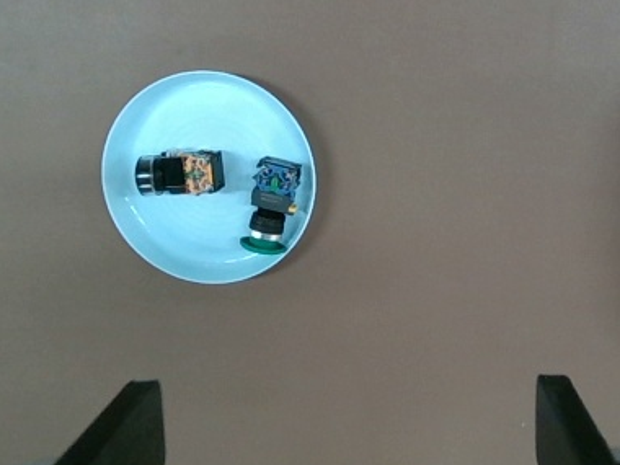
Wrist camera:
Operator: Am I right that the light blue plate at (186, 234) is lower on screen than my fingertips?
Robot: no
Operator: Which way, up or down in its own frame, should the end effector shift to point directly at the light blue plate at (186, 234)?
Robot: down
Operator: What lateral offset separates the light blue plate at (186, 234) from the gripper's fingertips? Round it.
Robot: 17 centimetres to the left
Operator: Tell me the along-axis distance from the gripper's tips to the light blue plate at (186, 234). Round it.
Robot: 39 centimetres
